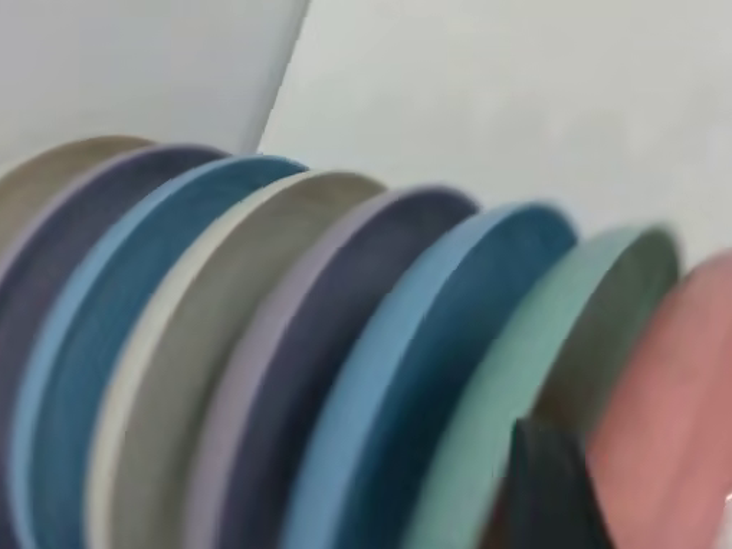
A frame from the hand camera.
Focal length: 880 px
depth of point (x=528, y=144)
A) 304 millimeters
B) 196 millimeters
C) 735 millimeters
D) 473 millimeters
D
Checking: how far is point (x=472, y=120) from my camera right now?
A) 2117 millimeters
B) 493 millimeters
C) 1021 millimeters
B
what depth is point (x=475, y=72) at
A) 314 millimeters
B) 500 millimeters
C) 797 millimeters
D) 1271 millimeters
B
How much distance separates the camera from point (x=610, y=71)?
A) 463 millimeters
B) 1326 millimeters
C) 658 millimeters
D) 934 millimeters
A
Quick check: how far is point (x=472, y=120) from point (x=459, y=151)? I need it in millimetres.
19 millimeters
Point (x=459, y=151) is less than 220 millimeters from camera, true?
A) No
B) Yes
A
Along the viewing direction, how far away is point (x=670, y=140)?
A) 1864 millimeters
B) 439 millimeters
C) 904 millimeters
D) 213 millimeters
B
